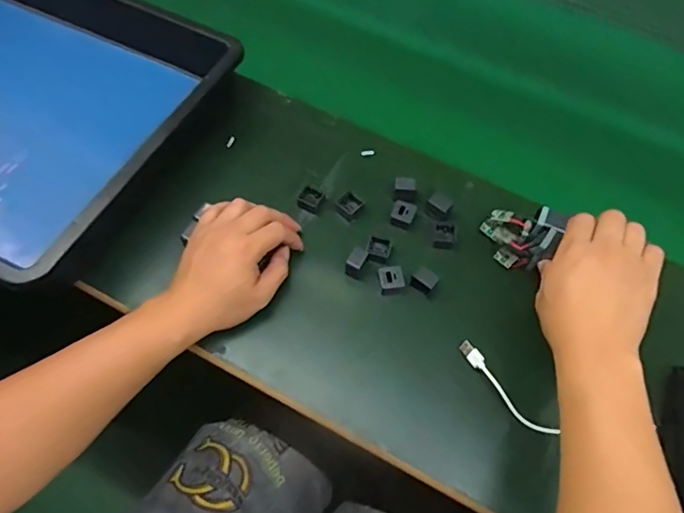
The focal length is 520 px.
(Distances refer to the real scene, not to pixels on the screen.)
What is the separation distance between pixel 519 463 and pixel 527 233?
0.764 ft

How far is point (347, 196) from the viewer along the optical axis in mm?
587

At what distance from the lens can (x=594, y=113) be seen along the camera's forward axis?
0.874 m

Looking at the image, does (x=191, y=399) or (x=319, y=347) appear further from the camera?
(x=191, y=399)

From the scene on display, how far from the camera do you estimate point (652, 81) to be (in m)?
0.815

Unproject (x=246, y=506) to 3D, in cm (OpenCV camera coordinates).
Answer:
(-10.1, 26.6, 55.6)

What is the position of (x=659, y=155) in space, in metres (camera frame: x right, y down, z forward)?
(0.524, -0.166, 0.840)

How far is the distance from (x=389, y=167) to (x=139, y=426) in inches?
25.40

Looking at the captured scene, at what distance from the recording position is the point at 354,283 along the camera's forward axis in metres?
0.548

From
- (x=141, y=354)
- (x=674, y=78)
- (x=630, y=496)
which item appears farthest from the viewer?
(x=674, y=78)

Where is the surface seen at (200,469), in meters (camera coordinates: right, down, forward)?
(-0.153, 0.231, 0.568)

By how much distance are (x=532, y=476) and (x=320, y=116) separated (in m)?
0.469

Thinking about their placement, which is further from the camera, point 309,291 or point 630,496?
point 309,291

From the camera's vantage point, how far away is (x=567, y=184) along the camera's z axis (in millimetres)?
922

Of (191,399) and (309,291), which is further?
(191,399)

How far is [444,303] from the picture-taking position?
533 mm

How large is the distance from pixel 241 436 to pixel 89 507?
0.453 meters

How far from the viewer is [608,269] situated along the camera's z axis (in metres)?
0.425

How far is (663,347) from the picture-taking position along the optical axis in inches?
22.95

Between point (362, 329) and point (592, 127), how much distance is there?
2.005 feet

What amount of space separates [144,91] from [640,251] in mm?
615

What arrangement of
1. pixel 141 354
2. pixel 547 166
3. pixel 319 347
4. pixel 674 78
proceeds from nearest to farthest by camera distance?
pixel 141 354 → pixel 319 347 → pixel 674 78 → pixel 547 166

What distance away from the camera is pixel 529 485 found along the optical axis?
1.525 feet
